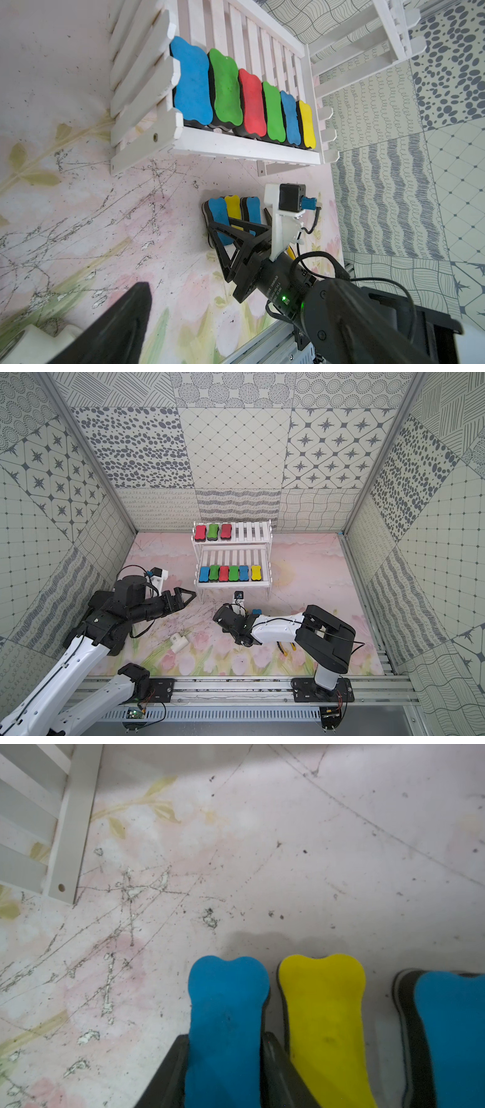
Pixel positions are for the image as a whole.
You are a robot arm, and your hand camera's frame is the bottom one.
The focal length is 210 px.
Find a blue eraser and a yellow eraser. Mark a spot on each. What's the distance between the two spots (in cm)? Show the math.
Blue eraser: at (226, 1001), depth ≈ 9.2 cm
Yellow eraser: at (323, 1017), depth ≈ 9.2 cm
Difference across the image ≈ 4.3 cm
Depth difference = 9.2 − 9.2 = 0.0 cm
Total distance = √(difference across the image² + depth difference²) = √(4.3² + 0.0²) = 4.3 cm
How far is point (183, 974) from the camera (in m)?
0.133
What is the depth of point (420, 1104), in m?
0.086
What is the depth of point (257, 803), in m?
0.144
